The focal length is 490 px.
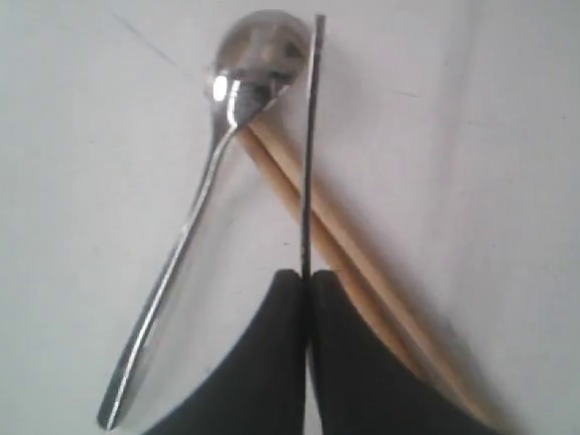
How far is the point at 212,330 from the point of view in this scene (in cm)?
22.2

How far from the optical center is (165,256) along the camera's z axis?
22.0cm

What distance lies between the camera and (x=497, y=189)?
18.5cm

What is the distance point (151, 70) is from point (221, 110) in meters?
0.036

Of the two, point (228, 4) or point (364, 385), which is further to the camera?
point (228, 4)

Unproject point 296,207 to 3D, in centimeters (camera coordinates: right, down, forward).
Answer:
(0.2, -0.4, 20.1)

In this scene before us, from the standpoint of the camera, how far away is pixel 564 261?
0.184 metres

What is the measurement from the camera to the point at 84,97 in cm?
21.4

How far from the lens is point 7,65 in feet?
0.719

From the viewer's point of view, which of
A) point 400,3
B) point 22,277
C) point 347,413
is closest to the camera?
point 347,413

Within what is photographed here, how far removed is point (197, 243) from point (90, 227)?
51 mm

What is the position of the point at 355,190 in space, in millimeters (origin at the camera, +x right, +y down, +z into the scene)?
(26, -11, 196)

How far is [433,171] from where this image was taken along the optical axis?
188 millimetres

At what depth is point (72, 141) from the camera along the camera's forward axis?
8.64 inches

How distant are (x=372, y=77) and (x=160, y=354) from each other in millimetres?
153

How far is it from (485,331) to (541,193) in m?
0.057

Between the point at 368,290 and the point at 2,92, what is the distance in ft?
0.599

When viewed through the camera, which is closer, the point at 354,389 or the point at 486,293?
the point at 354,389

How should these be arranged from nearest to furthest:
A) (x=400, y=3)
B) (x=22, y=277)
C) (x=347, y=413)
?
(x=347, y=413) → (x=400, y=3) → (x=22, y=277)

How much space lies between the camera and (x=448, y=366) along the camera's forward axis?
196mm

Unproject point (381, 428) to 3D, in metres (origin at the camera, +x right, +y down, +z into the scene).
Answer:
(0.012, 0.028, 0.068)

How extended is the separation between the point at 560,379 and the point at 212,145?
164 mm

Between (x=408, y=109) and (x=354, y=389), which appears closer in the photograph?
(x=354, y=389)
